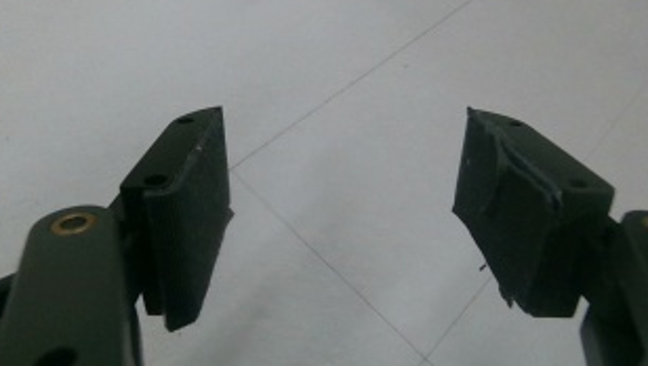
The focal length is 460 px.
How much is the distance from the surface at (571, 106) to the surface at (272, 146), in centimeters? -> about 13.6 cm
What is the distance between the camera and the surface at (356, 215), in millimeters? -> about 163 mm
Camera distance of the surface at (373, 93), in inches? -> about 7.7 in
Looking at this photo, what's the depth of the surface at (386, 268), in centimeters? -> about 15.4 cm
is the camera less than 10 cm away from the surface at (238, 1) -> no
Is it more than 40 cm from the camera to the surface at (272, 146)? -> no
